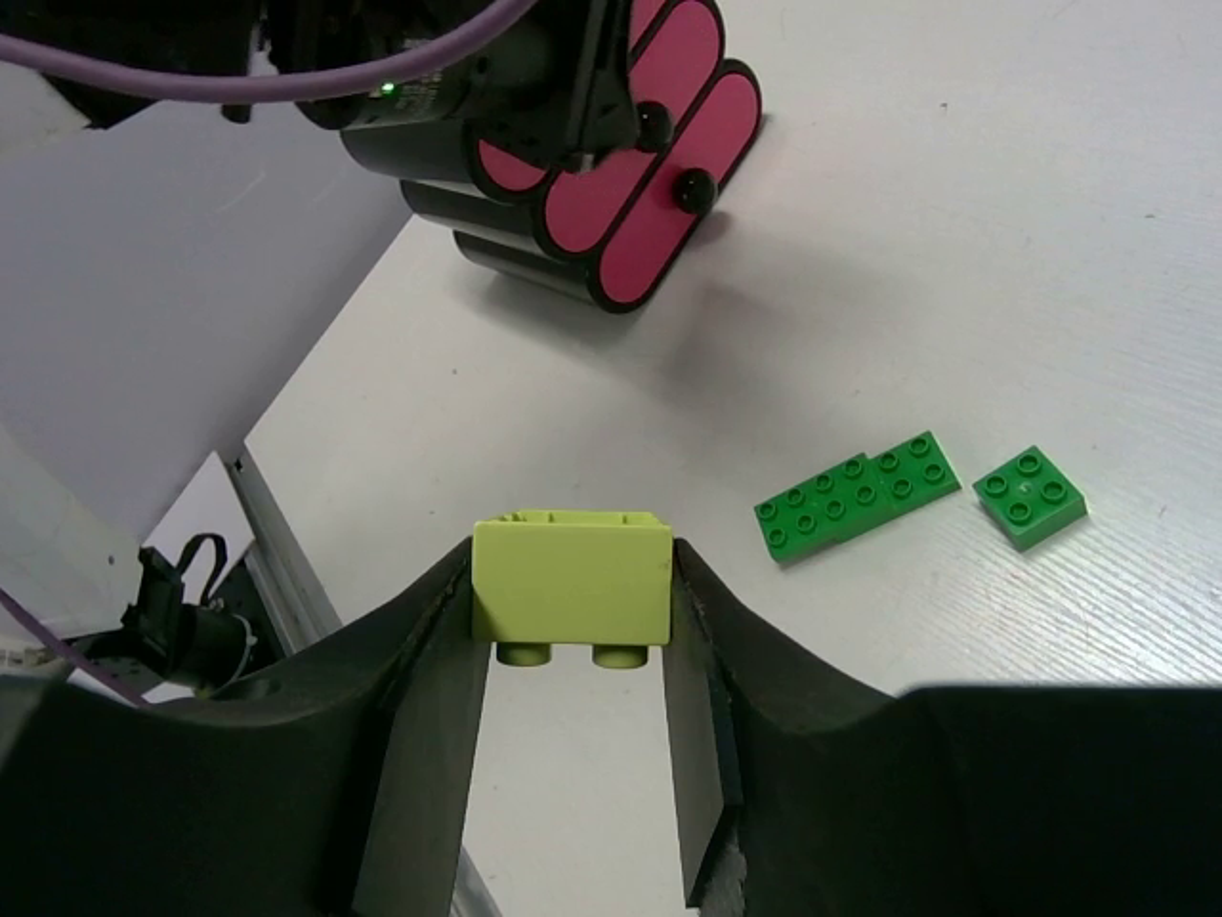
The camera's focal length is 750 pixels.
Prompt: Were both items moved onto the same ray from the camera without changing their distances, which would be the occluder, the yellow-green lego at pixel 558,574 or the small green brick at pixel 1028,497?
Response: the yellow-green lego

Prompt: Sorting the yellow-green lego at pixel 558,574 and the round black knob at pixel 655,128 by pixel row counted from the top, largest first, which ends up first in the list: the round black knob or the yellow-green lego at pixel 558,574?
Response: the yellow-green lego

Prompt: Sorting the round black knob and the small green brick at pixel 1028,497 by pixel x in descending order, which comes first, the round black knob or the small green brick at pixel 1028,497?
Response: the small green brick

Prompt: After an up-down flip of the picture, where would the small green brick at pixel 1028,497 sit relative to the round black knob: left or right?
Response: right

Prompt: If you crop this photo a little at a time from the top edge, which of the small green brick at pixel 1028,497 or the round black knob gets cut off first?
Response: the round black knob

